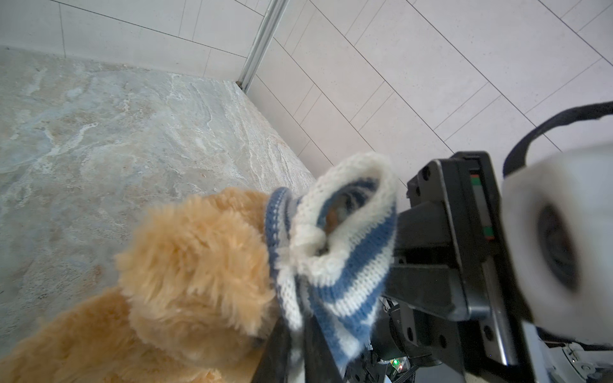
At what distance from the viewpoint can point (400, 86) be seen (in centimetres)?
55.6

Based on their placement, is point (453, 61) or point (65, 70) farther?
point (453, 61)

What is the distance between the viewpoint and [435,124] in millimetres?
544

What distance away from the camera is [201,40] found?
0.570m

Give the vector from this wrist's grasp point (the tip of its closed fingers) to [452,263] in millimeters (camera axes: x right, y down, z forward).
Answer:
(72, -26, 3)

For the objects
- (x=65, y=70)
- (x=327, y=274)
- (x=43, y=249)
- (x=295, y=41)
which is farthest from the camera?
(x=295, y=41)

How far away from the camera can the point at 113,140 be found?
0.358m

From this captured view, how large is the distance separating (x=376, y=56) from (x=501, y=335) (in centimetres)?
64.1

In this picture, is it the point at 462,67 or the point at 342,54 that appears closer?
the point at 462,67

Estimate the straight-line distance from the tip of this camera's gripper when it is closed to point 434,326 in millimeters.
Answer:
86

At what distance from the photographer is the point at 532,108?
1.494 feet

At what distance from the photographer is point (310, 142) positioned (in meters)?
0.728

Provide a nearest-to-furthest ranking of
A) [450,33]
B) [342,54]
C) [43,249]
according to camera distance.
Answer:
[43,249], [450,33], [342,54]

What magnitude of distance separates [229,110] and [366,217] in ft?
2.059

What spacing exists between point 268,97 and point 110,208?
60.0 cm

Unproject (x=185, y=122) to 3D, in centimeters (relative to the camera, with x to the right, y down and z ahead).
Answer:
(-24.7, -17.1, 47.9)

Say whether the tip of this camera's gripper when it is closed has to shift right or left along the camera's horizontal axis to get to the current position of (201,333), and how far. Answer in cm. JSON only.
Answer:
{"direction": "left", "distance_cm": 3.8}

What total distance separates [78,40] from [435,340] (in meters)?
0.683

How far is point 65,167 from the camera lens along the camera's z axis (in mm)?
296

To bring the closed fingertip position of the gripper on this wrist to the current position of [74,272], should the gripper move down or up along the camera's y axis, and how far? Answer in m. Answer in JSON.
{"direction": "down", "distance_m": 0.021}

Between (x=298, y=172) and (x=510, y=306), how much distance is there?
1.863 feet

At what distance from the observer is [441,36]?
19.30 inches

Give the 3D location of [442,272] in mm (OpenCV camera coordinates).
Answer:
(64, 28, 93)

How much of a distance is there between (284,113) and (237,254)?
28.80 inches

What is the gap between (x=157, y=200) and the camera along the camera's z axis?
34.5 centimetres

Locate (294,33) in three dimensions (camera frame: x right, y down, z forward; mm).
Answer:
(-5, -483, 645)

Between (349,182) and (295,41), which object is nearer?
(349,182)
